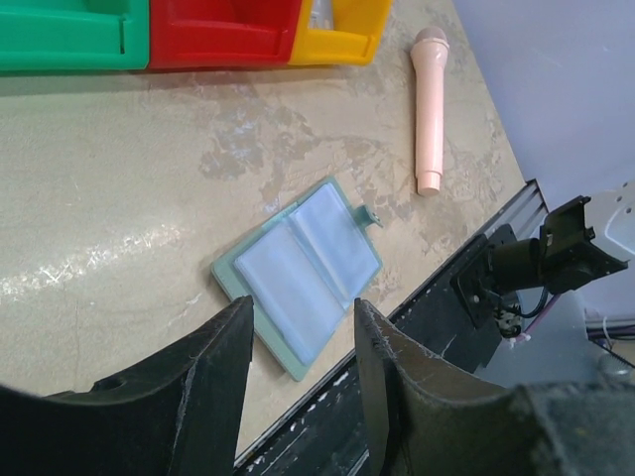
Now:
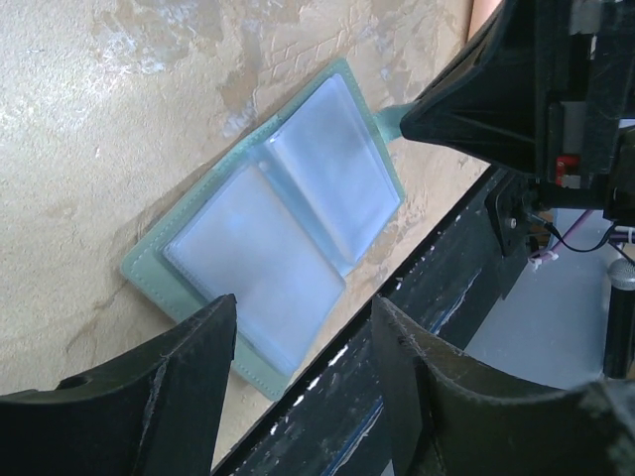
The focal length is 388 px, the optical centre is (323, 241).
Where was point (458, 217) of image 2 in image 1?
[429, 291]
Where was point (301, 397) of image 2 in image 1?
[313, 405]
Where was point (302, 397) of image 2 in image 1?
[314, 405]
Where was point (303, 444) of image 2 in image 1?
[316, 449]
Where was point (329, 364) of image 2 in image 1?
[334, 384]
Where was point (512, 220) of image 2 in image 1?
[475, 296]
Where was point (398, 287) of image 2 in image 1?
hidden
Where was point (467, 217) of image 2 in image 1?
[436, 292]
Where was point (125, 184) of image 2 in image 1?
[209, 234]
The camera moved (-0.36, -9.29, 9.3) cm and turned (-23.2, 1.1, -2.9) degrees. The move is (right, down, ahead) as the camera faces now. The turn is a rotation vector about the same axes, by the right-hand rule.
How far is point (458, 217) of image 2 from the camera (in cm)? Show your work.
Same point in image 1: (429, 291)
Lens distortion: small
Without the rotation = (429, 291) rotated by (23.2, -1.1, 2.9) degrees = (425, 136)
Parallax in y = 136 - 217 = -81 px
Pixels from centre = 136 - 241 = -105 px
Depth = (focal length × move down - pixels from centre × move ahead) / parallax = (388 × (-9.29) - (-105) × 9.3) / (-81) = (-3604.52 - (-976.5)) / (-81) = -2628.02 / (-81) = 32.4 cm
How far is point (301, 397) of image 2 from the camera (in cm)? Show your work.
Same point in image 1: (313, 405)
Lens distortion: small
Without the rotation = (313, 405) rotated by (23.2, -1.1, 2.9) degrees = (303, 238)
Parallax in y = 238 - 397 = -159 px
Pixels from centre = 238 - 241 = -3 px
Depth = (focal length × move down - pixels from centre × move ahead) / parallax = (388 × (-9.29) - (-3) × 9.3) / (-159) = (-3604.52 - (-27.9)) / (-159) = -3576.62 / (-159) = 22.5 cm
